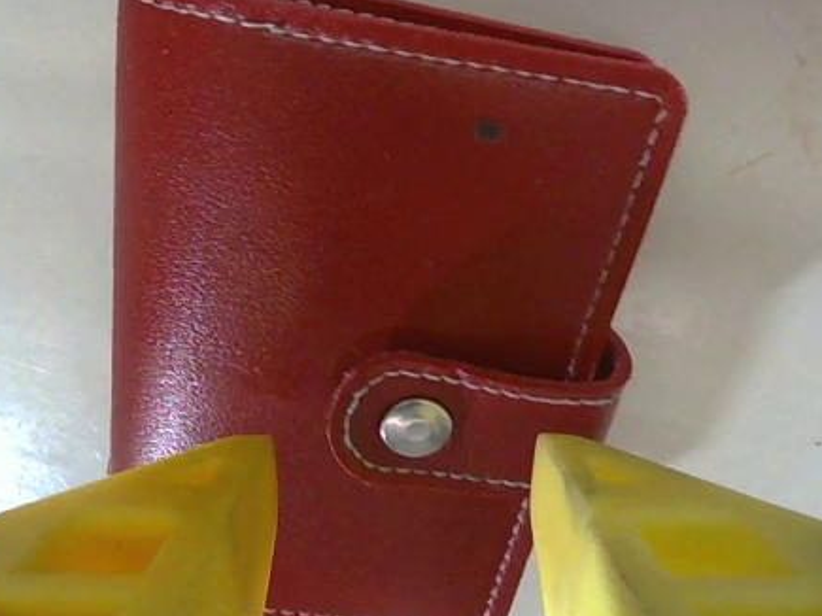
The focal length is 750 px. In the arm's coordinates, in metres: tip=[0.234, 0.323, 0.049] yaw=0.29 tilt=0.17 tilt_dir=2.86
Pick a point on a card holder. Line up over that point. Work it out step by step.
Card holder: pixel (363, 284)
Where the gripper would land: (414, 432)
Error right in the picture ≈ -0.006 m
Error up in the picture ≈ 0.021 m
Picture right, in the arm's axes = (cos(yaw), sin(yaw)) = (cos(0.29), sin(0.29)) = (0.958, 0.286)
Picture up, in the arm's axes = (-sin(yaw), cos(yaw)) = (-0.286, 0.958)
Move = error right × picture right + error up × picture up = -0.006 × (0.958, 0.286) + 0.021 × (-0.286, 0.958) = (-0.012, 0.018) m
Target = tip + move = (0.234, 0.323) + (-0.012, 0.018) = (0.222, 0.341) m
Length of the move = √((-0.012)² + 0.018²) = 0.022 m
Lined up before the move (within 0.02 m)? 0.022 ≥ 0.02, so no
